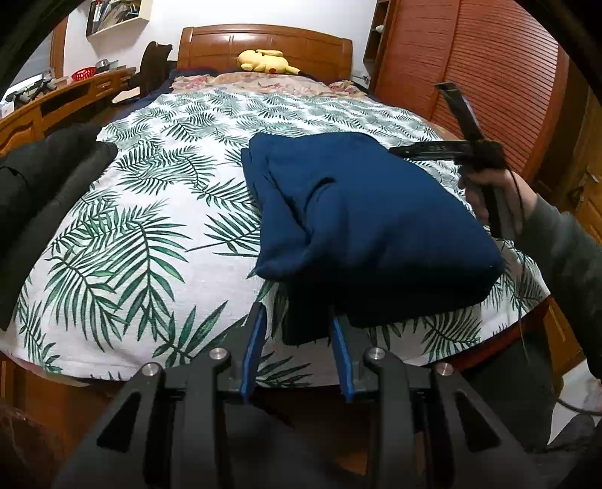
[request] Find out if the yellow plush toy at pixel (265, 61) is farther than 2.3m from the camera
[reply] No
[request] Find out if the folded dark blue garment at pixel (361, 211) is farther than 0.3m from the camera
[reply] No
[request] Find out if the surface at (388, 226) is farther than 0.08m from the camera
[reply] Yes
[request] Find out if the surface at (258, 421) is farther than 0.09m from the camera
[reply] Yes
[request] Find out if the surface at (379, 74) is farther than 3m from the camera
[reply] No
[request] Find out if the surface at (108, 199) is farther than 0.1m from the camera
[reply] Yes
